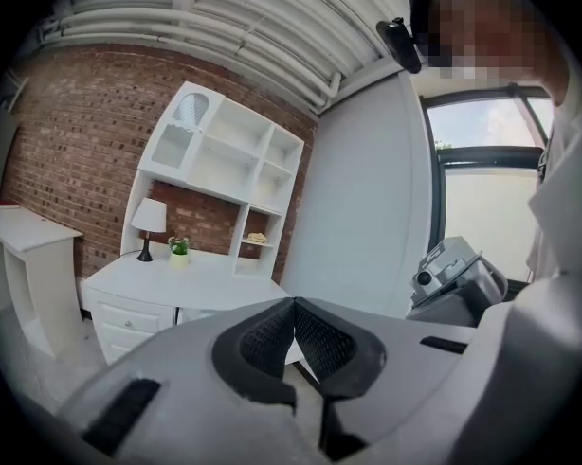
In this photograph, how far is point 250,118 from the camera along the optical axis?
2.967 feet

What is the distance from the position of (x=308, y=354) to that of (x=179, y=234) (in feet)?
4.041

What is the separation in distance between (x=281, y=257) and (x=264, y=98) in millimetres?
1725

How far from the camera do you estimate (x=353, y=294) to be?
2.822ft

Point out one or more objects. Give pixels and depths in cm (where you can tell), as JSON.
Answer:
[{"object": "small white lamp", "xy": [151, 219]}, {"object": "red brick wall", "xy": [73, 129]}, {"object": "green potted plant", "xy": [179, 246], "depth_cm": 75.5}]

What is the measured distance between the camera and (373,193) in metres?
0.871

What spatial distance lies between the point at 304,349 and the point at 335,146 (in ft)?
5.144

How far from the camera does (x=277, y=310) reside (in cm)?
9.2

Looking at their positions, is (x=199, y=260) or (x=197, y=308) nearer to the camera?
(x=197, y=308)

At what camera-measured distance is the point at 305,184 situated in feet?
4.989

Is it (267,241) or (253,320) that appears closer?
(253,320)

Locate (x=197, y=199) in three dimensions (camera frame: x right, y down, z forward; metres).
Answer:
(-0.736, -0.258, 0.995)

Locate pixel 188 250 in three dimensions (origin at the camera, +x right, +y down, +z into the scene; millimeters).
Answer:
(-760, 137, 925)

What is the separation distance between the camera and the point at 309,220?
1363mm

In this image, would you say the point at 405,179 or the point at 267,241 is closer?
the point at 405,179

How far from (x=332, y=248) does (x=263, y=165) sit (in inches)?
33.15

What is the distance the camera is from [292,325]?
0.100m

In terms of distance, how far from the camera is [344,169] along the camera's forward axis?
1.115 m
